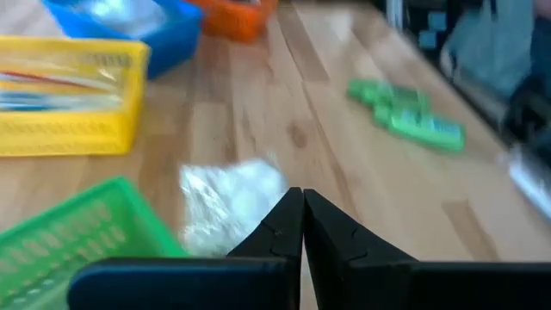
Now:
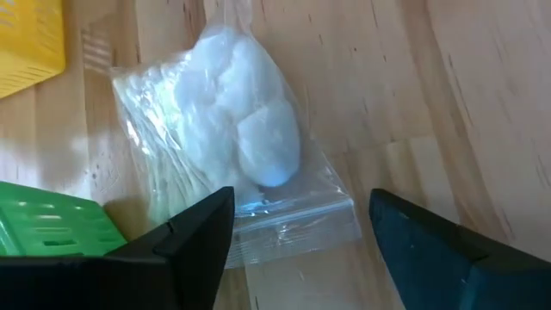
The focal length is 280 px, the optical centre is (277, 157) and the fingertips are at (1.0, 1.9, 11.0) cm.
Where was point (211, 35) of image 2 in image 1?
[254, 163]
